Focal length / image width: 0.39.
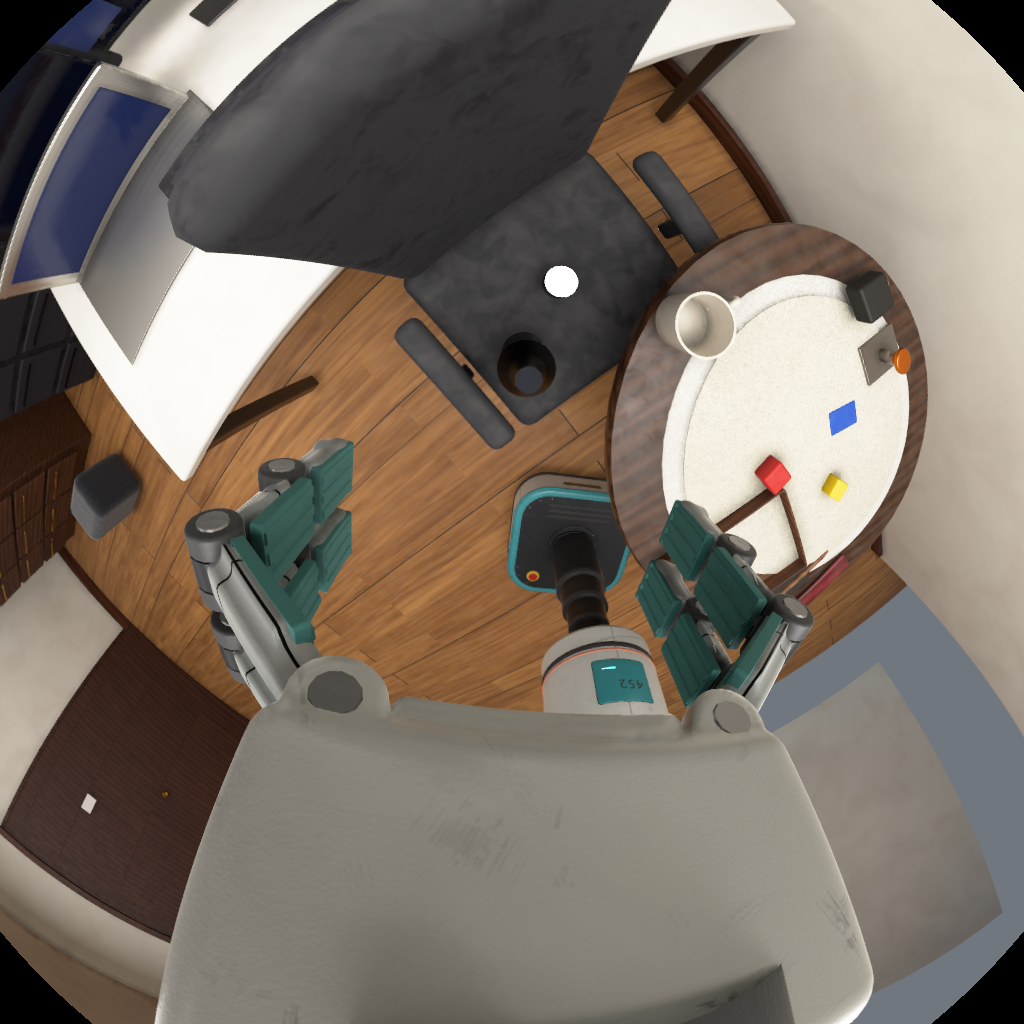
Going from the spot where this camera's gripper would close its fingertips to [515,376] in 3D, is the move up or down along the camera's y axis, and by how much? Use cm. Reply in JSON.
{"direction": "up", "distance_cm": 18.3}

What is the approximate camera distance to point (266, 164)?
138mm

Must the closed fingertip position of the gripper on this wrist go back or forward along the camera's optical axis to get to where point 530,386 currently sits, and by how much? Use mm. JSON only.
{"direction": "forward", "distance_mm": 357}

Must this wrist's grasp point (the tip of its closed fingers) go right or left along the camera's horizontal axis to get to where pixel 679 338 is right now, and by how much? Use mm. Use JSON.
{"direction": "right", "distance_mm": 233}

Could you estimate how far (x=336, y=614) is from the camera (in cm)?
193.8

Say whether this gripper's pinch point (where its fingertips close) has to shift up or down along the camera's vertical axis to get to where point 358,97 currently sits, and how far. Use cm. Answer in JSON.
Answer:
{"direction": "up", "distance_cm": 24.8}

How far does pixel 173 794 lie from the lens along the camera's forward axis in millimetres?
1659

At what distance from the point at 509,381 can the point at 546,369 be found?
57 mm

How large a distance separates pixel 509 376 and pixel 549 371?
6.1 cm

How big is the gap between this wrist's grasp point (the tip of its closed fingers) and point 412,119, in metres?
0.298

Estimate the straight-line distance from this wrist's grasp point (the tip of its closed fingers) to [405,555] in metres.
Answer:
1.672

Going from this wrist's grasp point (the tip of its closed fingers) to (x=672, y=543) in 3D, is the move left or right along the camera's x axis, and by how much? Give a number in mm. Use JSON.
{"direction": "right", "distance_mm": 61}

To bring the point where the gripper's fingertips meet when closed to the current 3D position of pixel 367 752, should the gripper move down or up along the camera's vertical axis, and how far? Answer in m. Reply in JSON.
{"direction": "down", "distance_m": 0.022}

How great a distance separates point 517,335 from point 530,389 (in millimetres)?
239

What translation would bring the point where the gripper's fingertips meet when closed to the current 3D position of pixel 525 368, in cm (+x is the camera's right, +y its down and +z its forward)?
(1.9, -19.1, 34.6)

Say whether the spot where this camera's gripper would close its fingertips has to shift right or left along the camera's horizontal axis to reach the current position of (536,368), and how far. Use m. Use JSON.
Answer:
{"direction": "right", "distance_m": 0.033}

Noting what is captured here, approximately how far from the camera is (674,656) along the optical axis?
0.412ft

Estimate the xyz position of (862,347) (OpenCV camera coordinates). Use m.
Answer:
(0.693, -0.325, 0.524)

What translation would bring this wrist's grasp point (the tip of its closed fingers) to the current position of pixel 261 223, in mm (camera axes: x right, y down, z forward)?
(-168, -200, 32)

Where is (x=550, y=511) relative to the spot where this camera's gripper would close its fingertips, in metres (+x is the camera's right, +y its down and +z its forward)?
(0.136, -0.007, 1.248)
